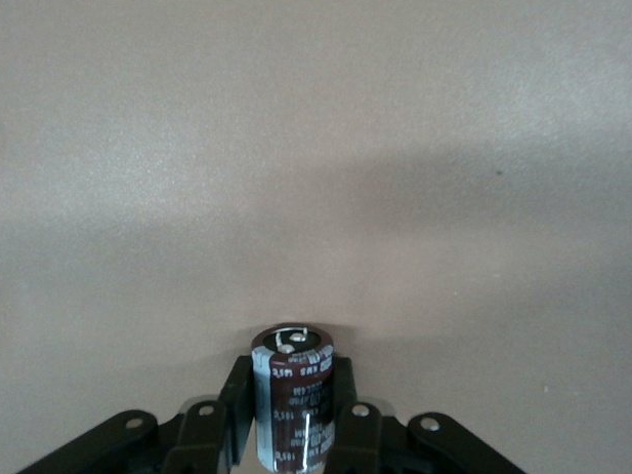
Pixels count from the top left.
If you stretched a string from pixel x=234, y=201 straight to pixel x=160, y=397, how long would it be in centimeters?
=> Looks like 9.2 centimetres.
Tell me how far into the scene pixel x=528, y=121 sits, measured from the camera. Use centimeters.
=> Somewhere near 14.7 centimetres.
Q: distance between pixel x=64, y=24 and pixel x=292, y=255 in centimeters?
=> ~12.5 centimetres
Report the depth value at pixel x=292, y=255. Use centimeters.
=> 16.0 centimetres.
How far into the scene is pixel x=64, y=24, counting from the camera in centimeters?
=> Looks like 15.3 centimetres.
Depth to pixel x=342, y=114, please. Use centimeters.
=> About 15.1 centimetres from the camera.
